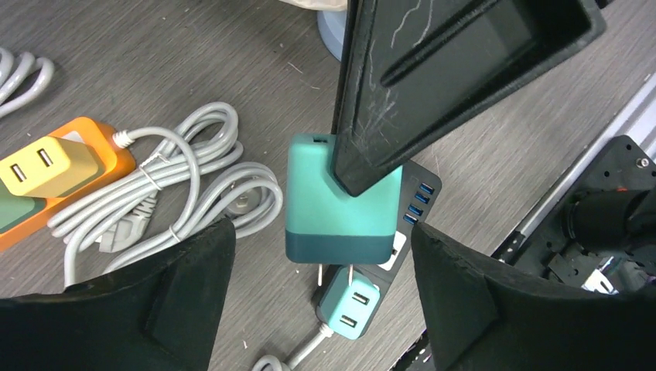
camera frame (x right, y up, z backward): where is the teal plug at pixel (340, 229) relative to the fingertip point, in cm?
(0.7, 0.3, 3.3)
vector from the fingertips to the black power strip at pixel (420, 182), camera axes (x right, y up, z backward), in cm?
(8.4, 2.3, -14.3)
